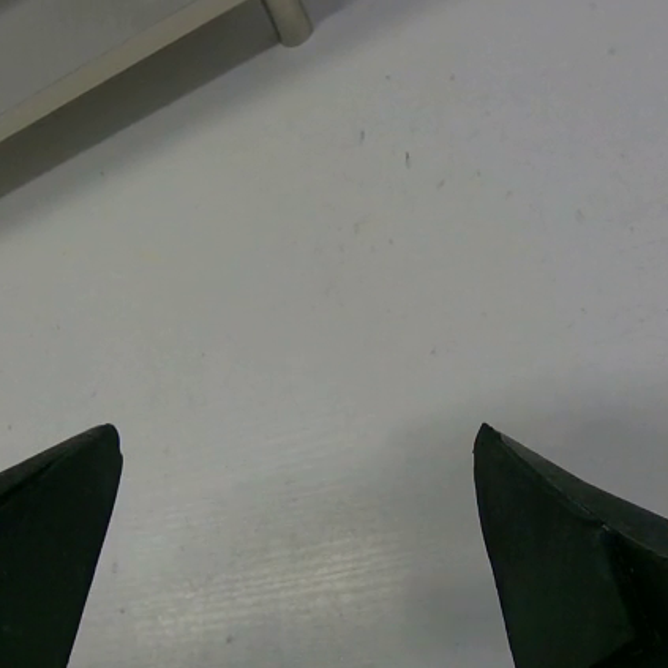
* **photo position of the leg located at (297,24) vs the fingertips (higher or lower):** Higher.
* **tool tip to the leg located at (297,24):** 366 mm.
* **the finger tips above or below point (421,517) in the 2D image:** Above.
